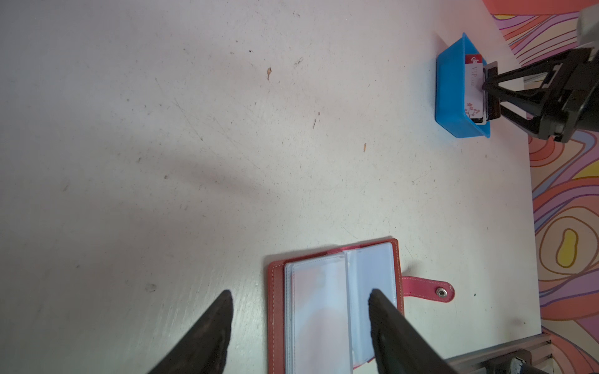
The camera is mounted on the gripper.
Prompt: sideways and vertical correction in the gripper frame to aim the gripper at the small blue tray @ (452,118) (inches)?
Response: right 8.7 inches, then up 1.2 inches

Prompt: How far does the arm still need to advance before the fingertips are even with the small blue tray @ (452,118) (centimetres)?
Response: 24.3 centimetres

